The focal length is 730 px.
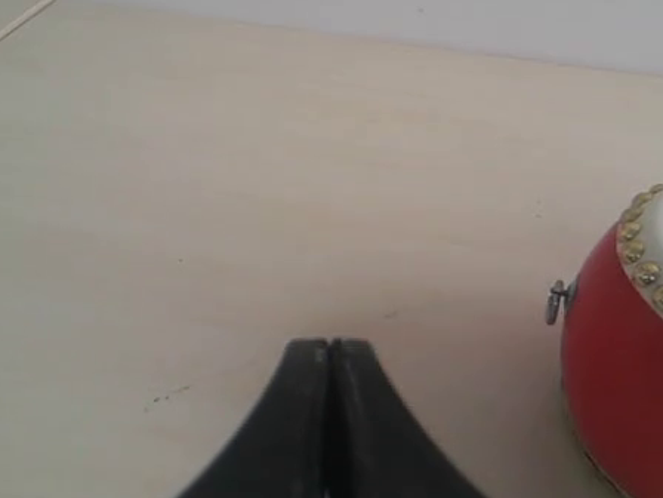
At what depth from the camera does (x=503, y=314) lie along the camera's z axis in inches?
15.09

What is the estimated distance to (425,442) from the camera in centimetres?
8.7

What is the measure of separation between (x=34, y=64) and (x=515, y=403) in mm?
461

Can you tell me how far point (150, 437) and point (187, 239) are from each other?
0.135m

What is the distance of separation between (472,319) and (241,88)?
289 millimetres

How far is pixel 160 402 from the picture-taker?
32.6 cm

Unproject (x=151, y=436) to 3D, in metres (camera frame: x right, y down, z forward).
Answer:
(-0.075, 0.078, 0.312)

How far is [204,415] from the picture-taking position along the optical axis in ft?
1.055

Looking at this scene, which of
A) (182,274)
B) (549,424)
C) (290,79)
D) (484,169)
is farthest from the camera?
(290,79)

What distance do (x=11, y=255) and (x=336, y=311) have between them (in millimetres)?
179

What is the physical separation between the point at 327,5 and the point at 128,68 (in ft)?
0.654

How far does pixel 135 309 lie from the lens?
0.370 meters

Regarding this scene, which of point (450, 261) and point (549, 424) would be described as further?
point (450, 261)

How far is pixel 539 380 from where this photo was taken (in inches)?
13.76

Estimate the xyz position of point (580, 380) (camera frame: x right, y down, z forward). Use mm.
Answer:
(97, 51, 291)

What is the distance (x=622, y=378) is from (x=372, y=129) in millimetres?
302

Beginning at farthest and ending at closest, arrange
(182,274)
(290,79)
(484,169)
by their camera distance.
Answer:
(290,79) → (484,169) → (182,274)

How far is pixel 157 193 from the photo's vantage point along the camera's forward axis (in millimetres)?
451

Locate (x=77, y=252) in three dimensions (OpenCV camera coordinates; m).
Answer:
(-0.139, 0.002, 0.403)

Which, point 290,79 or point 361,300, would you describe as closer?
point 361,300

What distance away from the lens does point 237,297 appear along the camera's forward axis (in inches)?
15.00

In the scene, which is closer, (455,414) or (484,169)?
(455,414)

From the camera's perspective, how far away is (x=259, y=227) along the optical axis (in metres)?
0.429
